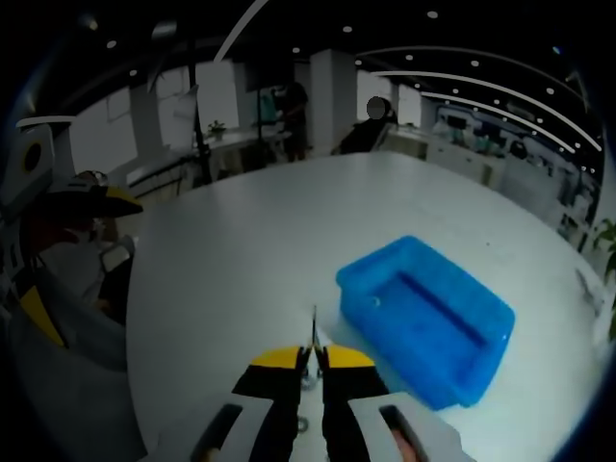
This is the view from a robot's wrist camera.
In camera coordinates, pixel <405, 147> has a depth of 292.1 cm.
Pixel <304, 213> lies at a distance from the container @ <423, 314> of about 28.7 cm.
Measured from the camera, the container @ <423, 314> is 20.0 cm away.
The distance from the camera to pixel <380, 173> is 63.2 cm.
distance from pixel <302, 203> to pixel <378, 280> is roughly 26.7 cm
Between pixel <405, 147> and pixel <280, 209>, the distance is 340.2 cm.
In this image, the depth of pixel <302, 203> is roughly 44.2 cm.
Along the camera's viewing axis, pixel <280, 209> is 41.8 cm out.
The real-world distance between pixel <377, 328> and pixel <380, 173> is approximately 58.8 cm.
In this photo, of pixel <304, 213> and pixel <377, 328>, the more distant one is pixel <304, 213>.
